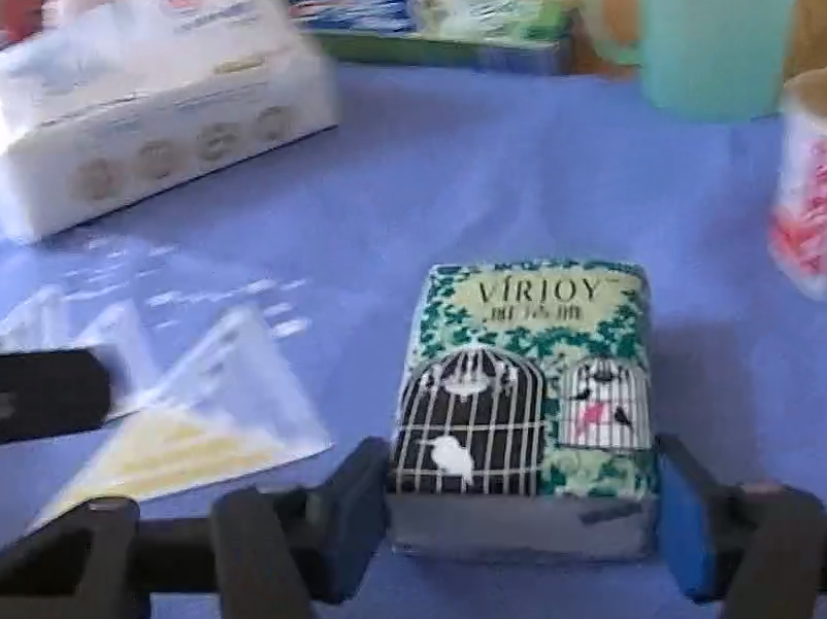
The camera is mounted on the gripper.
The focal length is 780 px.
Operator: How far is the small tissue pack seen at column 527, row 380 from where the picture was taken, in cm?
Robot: 14.2 centimetres
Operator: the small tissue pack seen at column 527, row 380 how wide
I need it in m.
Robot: 0.046 metres
